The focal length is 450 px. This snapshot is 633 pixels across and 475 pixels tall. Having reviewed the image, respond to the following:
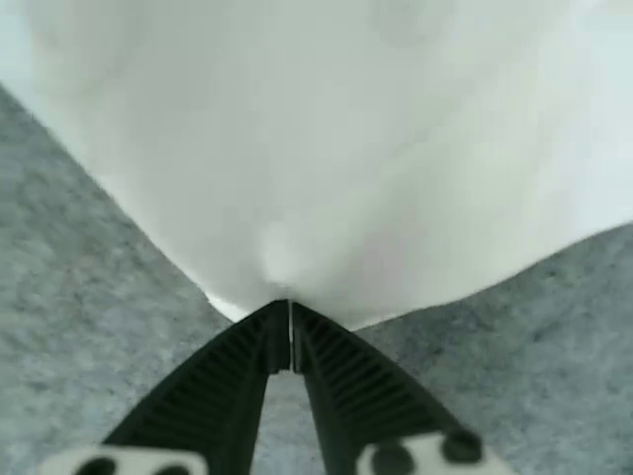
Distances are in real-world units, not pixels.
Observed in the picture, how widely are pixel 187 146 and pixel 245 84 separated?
2.2cm

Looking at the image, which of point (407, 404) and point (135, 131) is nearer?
point (407, 404)

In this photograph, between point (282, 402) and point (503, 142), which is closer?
point (503, 142)

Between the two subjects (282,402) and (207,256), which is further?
(282,402)

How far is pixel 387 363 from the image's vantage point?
10.2 cm

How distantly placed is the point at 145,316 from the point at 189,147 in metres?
0.061

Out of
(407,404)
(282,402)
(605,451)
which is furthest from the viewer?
(605,451)

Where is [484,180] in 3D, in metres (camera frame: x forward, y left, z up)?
(0.116, -0.044, 0.015)

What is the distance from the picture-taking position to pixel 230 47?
0.100 meters

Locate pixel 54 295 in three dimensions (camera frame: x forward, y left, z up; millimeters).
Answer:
(136, 79, -17)

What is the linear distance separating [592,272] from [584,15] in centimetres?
8.1

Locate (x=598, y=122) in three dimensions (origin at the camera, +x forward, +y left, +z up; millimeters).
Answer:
(116, -74, 30)

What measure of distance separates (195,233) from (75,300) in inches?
1.92

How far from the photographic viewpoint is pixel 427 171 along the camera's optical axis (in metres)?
0.114

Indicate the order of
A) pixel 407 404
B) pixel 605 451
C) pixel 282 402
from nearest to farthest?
pixel 407 404 < pixel 282 402 < pixel 605 451

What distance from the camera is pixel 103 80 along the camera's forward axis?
4.04 inches

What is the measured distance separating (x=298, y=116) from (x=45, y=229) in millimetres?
77

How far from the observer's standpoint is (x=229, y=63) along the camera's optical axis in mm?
102

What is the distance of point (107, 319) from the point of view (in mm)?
143

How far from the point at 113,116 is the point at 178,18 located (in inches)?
1.11

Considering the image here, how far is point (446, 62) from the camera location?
0.336ft

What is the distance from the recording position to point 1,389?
15.8 centimetres

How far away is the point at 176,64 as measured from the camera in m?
0.102
